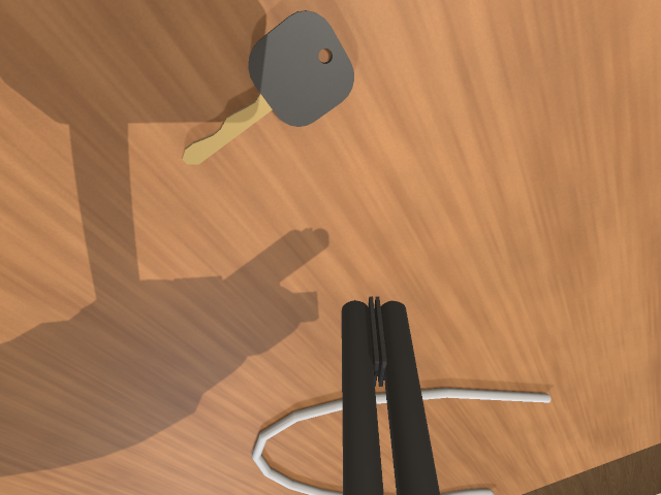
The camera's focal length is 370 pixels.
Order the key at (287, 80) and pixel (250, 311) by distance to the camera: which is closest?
key at (287, 80)

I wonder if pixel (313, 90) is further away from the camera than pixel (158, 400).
No

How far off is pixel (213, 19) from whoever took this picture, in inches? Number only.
3.9

